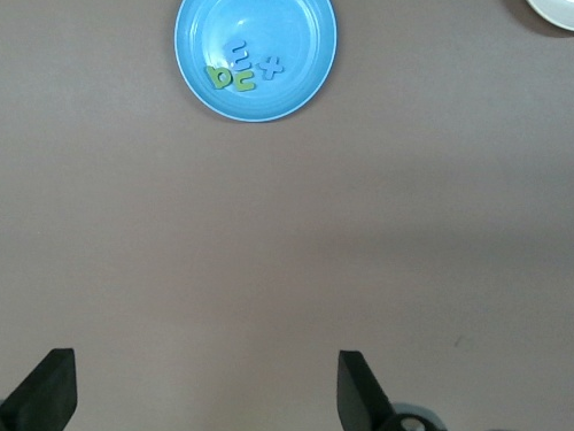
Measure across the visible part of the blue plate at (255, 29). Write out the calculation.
Actual size ≈ 19.9 cm
Opposite edges: (175, 36), (335, 36)
Size in pixels = 335 − 175 = 160 px
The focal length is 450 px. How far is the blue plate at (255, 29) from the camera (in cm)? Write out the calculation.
Depth = focal length × actual size ÷ size in pixels = 450 × 19.9 ÷ 160 = 56.0 cm
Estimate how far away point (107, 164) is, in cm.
60.9
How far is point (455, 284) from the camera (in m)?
0.62
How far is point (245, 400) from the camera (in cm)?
66.9
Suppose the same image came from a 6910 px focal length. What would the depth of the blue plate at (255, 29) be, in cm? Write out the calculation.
Depth = focal length × actual size ÷ size in pixels = 6910 × 19.9 ÷ 160 = 859.4 cm
